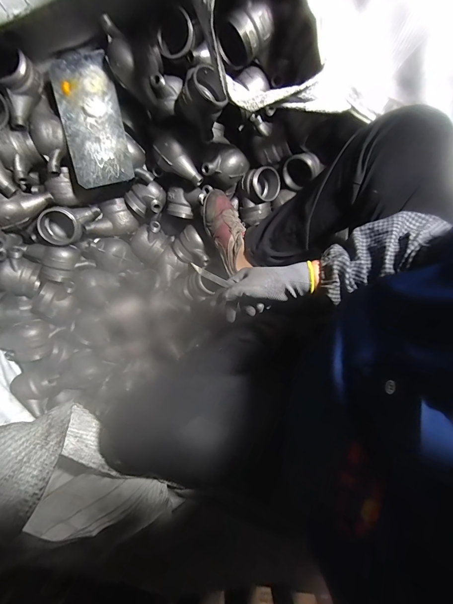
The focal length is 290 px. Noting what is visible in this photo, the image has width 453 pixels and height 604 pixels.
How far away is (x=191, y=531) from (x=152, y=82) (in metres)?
0.757

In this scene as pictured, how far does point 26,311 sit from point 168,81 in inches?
23.43

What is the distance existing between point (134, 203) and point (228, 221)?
0.762 feet

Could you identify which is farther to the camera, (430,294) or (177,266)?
(177,266)

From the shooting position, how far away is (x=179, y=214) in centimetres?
68.0

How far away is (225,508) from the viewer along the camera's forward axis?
421 mm

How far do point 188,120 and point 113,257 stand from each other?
33.5cm

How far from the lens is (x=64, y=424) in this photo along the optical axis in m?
0.360

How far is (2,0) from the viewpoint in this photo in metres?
0.383

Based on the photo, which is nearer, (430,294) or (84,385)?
(430,294)

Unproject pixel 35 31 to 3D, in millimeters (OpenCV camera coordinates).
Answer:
(-358, -508, 537)

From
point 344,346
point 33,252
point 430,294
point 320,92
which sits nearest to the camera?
point 430,294

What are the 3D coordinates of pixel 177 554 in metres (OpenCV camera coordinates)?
(-0.069, 0.350, 0.398)

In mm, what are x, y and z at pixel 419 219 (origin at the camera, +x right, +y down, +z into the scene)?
(259, -111, 385)

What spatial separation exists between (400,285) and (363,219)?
0.754 ft

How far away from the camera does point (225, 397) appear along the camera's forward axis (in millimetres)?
443

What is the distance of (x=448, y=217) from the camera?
16.01 inches

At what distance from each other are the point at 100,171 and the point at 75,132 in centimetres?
8.4

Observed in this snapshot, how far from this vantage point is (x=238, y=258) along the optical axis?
61.1 cm

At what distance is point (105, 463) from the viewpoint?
0.422 metres

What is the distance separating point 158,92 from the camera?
1.840 feet

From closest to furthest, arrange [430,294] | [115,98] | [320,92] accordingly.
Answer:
[430,294] → [320,92] → [115,98]

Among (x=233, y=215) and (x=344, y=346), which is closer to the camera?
(x=344, y=346)
